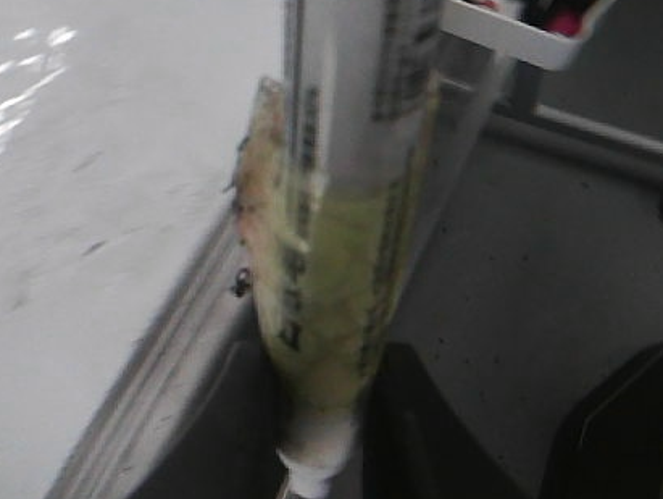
Which object has the greater depth, point (418, 383) or point (16, 170)?

Point (16, 170).

Distance between point (596, 152) and point (16, 170) please

108.3 centimeters.

Is it point (629, 89) or point (170, 351) that's farther from the camera?

Point (629, 89).

